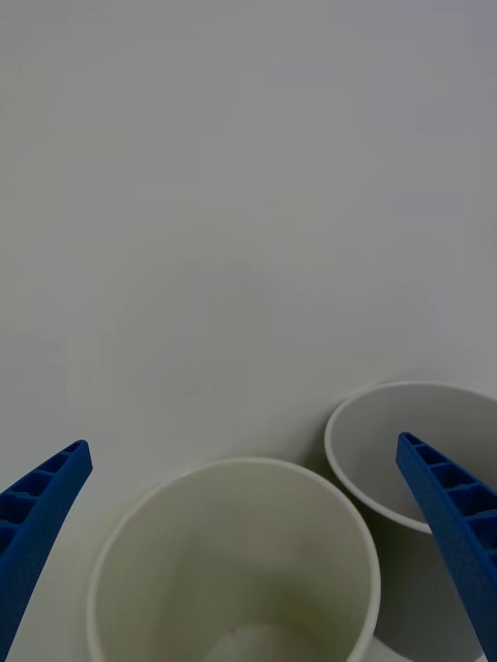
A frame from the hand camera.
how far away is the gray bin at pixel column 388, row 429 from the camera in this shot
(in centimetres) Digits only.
47.9

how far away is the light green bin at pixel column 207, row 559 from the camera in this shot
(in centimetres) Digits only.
40.3

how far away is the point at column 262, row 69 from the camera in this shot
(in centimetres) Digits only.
30.9

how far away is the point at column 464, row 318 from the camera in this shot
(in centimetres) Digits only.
51.7

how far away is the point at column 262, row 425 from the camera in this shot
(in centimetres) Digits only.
40.0

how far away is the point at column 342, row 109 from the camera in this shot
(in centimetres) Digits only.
34.9

